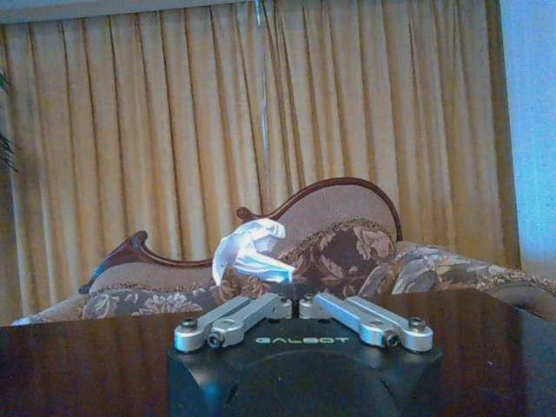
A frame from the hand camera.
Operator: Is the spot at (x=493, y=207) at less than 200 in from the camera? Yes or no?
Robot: Yes
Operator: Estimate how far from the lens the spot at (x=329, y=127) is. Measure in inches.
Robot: 90 in
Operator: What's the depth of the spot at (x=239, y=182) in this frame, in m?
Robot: 2.27 m
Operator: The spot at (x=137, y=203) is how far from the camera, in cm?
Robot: 228 cm
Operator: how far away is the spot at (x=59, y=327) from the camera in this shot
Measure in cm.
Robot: 57 cm
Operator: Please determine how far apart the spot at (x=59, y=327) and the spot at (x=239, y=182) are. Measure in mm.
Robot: 1750 mm
